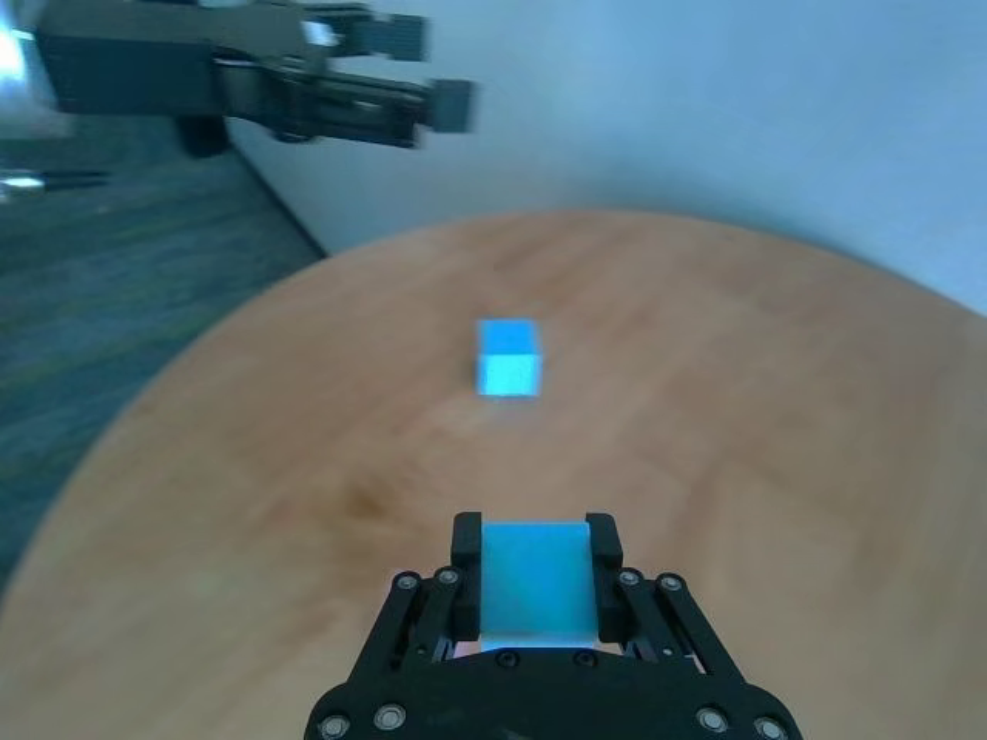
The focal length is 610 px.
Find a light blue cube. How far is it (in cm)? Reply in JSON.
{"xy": [509, 363], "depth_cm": 32.4}
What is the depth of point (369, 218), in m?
1.31
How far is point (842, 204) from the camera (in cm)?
46.8
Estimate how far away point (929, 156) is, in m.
0.41
